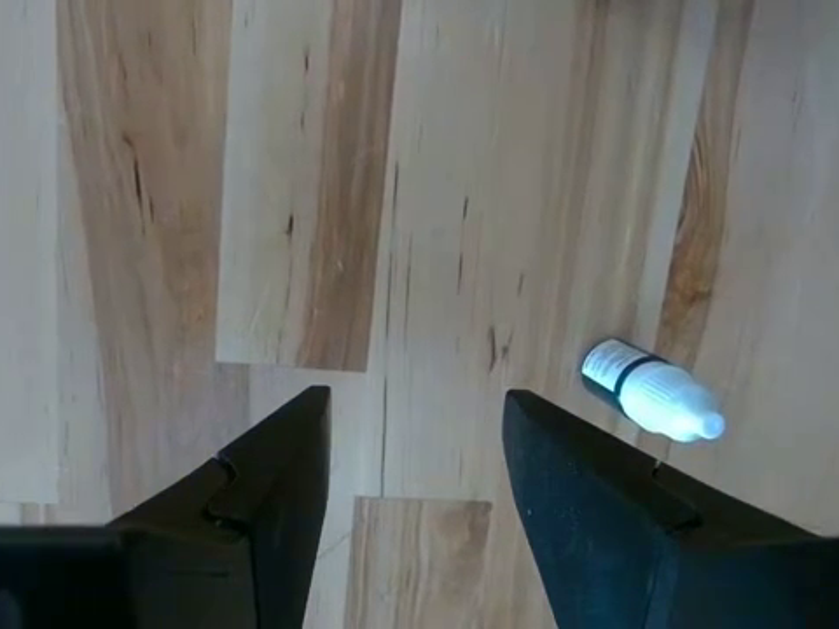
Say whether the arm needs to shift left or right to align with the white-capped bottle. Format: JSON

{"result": "right"}

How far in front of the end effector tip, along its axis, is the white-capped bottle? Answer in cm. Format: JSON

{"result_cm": 2.8}

